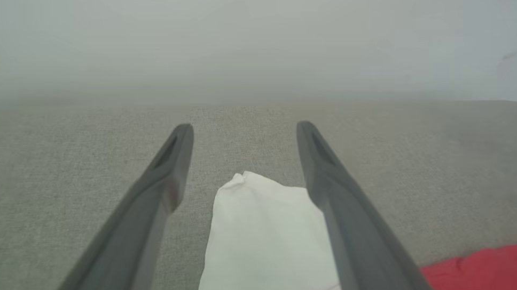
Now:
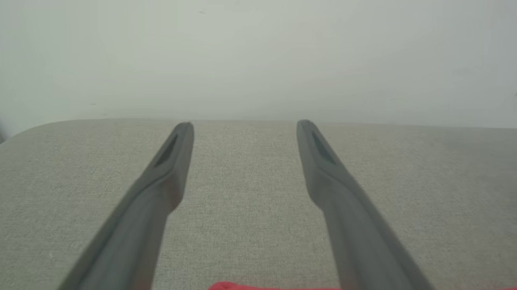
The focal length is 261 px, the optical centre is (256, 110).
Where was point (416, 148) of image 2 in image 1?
[432, 154]
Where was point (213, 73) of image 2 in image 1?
[155, 31]
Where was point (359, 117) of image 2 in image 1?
[343, 86]
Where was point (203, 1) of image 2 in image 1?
out of view
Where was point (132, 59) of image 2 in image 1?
[21, 8]
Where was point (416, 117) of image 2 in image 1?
[404, 85]
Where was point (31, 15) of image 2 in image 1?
out of view
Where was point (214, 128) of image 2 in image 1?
[160, 133]
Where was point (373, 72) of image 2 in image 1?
[369, 34]
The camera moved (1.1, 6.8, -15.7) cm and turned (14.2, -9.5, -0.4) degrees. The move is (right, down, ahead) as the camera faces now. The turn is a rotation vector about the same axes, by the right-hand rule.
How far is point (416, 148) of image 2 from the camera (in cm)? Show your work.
Same point in image 1: (432, 154)
Lens distortion: small
Corrected for the turn = (432, 154) rotated by (-14.2, 9.5, 0.4) degrees = (523, 240)
Shift in x = 523 − 416 = 107 px
Pixels from centre = 523 − 256 = 267 px
Depth = (focal length × move right − pixels from centre × move ahead) ÷ shift = (261 × 1.1 − 267 × (-15.7)) ÷ 107 = (287.1 − (-4191.9)) ÷ 107 = 4479 ÷ 107 = 41.9 cm
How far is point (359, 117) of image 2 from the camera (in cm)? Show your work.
Same point in image 1: (343, 86)
Lens distortion: small
Corrected for the turn = (343, 86) rotated by (-14.2, 9.5, 0.4) degrees = (396, 153)
Shift in x = 396 − 359 = 37 px
Pixels from centre = 396 − 256 = 140 px
Depth = (focal length × move right − pixels from centre × move ahead) ÷ shift = (261 × 1.1 − 140 × (-15.7)) ÷ 37 = (287.1 − (-2198)) ÷ 37 = 2485.1 ÷ 37 = 67.2 cm
